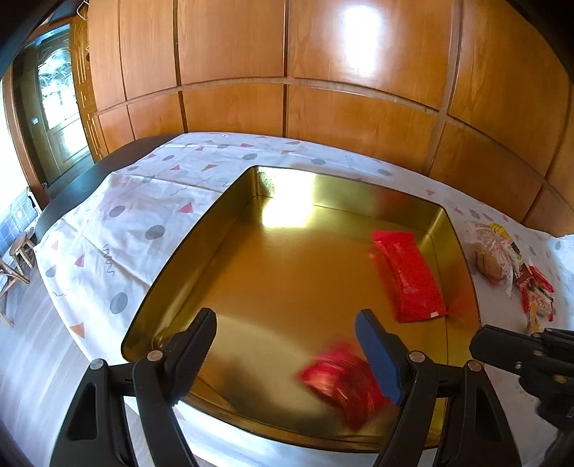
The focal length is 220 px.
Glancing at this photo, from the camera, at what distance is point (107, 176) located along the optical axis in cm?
38.5

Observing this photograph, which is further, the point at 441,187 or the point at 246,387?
the point at 441,187

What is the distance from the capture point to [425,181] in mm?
393

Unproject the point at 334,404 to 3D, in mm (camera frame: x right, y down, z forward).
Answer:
(39, 122, 139)

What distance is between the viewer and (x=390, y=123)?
0.41 m

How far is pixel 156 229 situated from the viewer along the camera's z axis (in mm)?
270

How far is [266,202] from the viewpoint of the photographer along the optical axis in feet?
1.01

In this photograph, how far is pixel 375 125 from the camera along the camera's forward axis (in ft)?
1.40

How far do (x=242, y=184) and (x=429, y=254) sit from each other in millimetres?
265

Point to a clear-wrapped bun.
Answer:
[492,252]

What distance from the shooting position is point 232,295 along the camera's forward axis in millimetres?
208

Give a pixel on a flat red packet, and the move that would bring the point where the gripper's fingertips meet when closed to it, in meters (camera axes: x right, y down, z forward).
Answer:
(409, 277), offset (0.132, -0.006, 0.075)

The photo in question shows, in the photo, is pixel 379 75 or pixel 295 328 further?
pixel 379 75

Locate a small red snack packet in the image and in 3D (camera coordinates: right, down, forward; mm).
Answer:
(341,381), at (44, 102, 146)

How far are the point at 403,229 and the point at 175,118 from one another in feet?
2.57

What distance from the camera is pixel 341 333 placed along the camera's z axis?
7.25 inches

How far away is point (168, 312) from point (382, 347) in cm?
18.3

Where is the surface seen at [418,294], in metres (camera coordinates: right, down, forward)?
(0.136, 0.045, 0.193)

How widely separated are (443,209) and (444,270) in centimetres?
8.1

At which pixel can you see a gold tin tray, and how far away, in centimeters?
(201,230), 21.2 centimeters

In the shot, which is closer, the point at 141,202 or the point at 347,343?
the point at 347,343
